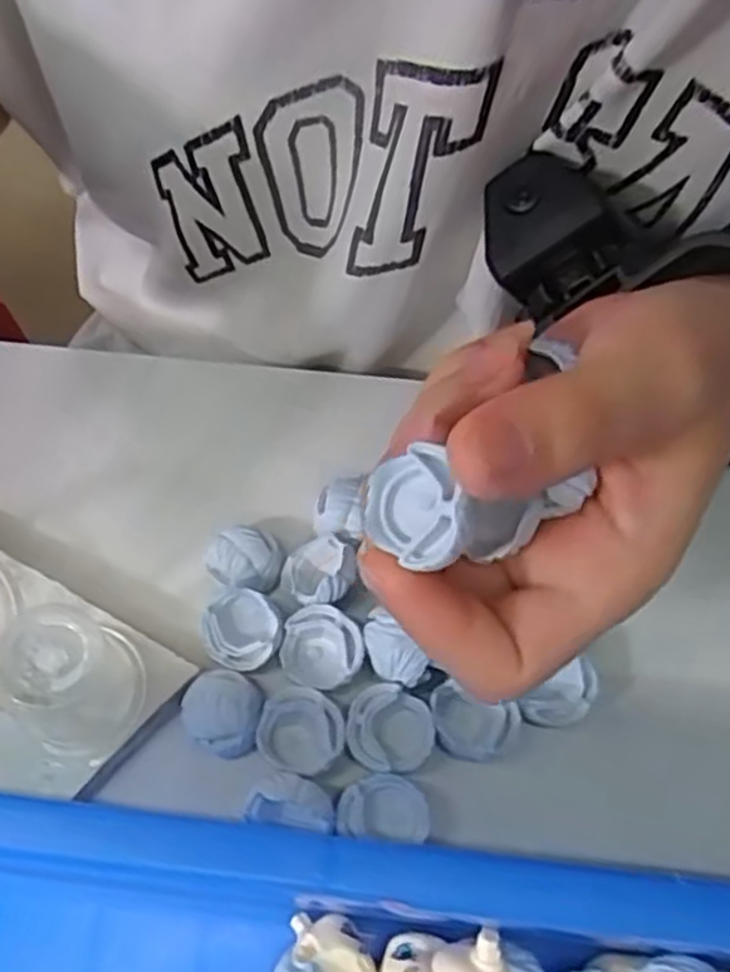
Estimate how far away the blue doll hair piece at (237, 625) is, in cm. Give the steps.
Edge pixels: (241, 587), (241, 673)
Real size ≈ 2.5 cm
Apparent size = 673 − 587 = 86 px
Focal length ≈ 810 px
Distance from the camera = focal length × real size / apparent size = 810 × 2.5 / 86 = 23.5 cm
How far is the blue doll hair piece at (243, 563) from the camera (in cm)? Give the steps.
Edge pixels: (203, 557), (285, 557)
Real size ≈ 2.5 cm
Apparent size = 285 − 203 = 82 px
Distance from the camera = focal length × real size / apparent size = 810 × 2.5 / 82 = 24.7 cm
